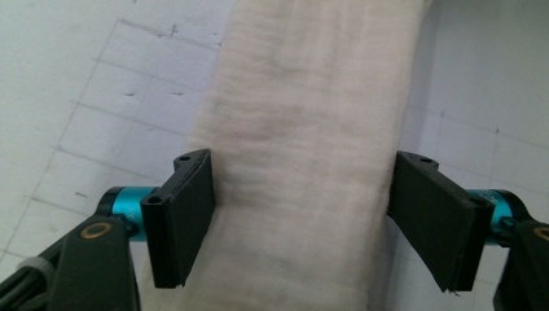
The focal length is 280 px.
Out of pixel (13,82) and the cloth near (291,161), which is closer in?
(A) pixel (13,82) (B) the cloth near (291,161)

B

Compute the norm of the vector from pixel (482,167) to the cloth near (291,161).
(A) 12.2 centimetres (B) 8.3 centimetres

B

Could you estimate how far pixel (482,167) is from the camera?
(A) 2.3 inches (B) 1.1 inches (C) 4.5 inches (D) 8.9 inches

C

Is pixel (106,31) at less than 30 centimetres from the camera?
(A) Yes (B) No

A

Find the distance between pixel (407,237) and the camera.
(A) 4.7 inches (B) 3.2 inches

B

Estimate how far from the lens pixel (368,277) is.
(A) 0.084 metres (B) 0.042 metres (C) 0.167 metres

A

